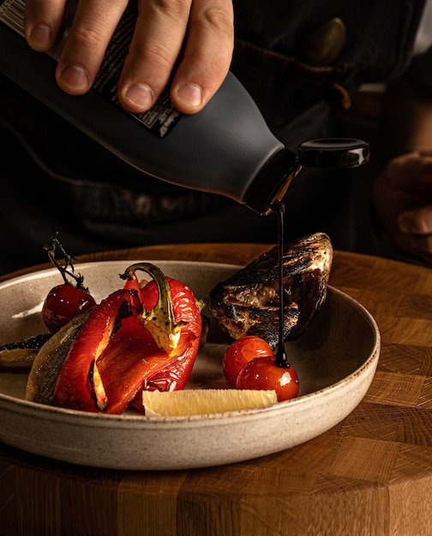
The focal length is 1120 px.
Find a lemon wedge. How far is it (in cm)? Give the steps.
Location: (204, 401)
Endpoints: (142, 402), (276, 397)
Size in pixels = sqrt((276 - 142)**2 + (402 - 397)**2) = 134 px
Physical size ~ 6.5 cm
Distance from the camera = focal length * physical size / size in pixels = 1120 * 6.5 / 134 = 54.3 cm
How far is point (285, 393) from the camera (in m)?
0.580
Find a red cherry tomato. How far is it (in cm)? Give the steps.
Location: (269, 378)
Endpoints: (240, 371), (299, 385)
Size in pixels = sqrt((299 - 240)**2 + (385 - 371)**2) = 61 px
Physical size ~ 3.2 cm
Distance from the camera = focal length * physical size / size in pixels = 1120 * 3.2 / 61 = 58.8 cm
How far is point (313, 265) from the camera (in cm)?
66.3
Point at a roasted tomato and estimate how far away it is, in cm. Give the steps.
Location: (65, 291)
Endpoints: (56, 233), (65, 324)
Size in pixels = sqrt((65 - 56)**2 + (324 - 233)**2) = 91 px
Physical size ~ 5.3 cm
Distance from the camera = focal length * physical size / size in pixels = 1120 * 5.3 / 91 = 65.2 cm
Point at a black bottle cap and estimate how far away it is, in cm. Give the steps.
Location: (333, 152)
Endpoints: (298, 154), (369, 151)
Size in pixels = sqrt((369 - 298)**2 + (154 - 151)**2) = 71 px
Physical size ~ 3.7 cm
Distance from the camera = focal length * physical size / size in pixels = 1120 * 3.7 / 71 = 58.4 cm
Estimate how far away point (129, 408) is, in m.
0.584
